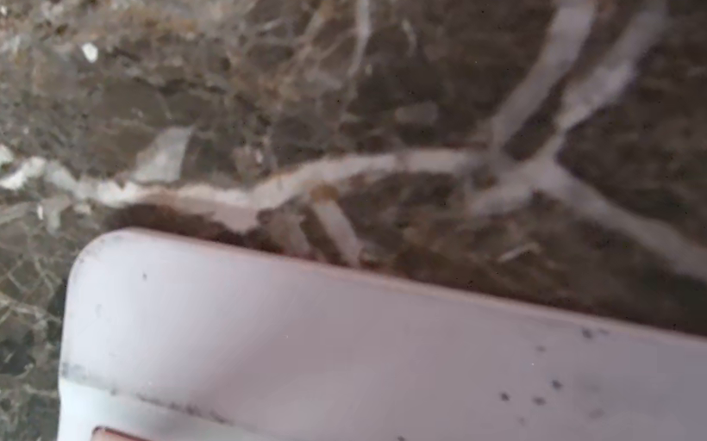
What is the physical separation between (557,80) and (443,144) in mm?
17

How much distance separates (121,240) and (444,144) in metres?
0.06

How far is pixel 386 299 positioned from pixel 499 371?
0.060 feet

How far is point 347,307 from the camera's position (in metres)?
0.10

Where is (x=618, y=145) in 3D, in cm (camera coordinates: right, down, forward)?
(3.5, -0.9, 9.9)

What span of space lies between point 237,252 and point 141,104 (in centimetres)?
3.3

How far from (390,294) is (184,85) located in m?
0.05

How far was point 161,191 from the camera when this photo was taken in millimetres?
105

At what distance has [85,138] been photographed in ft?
0.35

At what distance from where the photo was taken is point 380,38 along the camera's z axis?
0.10 metres

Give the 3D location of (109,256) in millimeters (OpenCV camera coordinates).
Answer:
(-44, 6, 98)

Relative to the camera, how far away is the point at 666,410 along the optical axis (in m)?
0.09

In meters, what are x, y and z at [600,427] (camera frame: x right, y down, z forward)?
(0.033, 0.028, 0.092)

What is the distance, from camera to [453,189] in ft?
0.33

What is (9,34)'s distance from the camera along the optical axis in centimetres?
10.7

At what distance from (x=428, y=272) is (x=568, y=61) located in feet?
0.11

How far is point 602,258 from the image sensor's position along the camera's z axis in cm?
9.9

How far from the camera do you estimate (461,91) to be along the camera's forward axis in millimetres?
101
